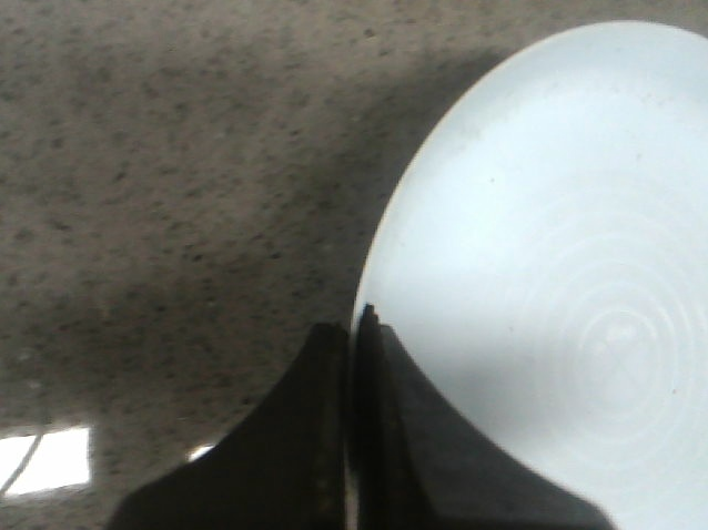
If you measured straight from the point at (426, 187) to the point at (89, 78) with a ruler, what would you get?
11.4 cm
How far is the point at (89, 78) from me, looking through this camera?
17.2 cm
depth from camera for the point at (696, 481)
18.2 cm
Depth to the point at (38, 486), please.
16.3 cm
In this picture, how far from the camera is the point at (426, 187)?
14.4 cm
